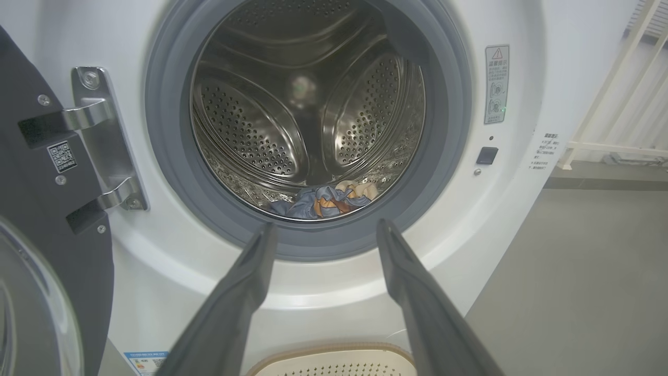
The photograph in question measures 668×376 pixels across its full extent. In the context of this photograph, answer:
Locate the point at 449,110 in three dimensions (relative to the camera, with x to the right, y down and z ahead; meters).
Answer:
(0.122, -0.072, 0.266)

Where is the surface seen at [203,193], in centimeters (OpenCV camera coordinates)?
(-13.5, 1.4, 26.6)

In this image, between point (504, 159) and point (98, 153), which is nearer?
point (98, 153)

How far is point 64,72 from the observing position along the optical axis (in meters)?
0.188

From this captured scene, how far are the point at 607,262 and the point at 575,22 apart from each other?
1028 millimetres

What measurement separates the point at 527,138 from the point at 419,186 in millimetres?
130

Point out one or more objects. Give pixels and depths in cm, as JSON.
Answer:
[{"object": "metal hinge", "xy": [102, 136], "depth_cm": 21.4}, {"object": "blue-grey seal", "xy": [167, 156], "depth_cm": 23.8}]

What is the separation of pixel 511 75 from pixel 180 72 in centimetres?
31.4

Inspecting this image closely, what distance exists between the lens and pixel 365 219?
0.350 m

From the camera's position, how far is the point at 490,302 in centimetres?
64.4

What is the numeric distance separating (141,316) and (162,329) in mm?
36

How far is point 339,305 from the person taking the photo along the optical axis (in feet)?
1.216

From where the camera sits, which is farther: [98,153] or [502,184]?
[502,184]

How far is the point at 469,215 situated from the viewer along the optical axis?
340mm

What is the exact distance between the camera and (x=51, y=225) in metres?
0.166

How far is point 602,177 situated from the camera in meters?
1.296

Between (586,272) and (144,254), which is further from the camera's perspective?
(586,272)

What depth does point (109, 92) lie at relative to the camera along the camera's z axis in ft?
0.656
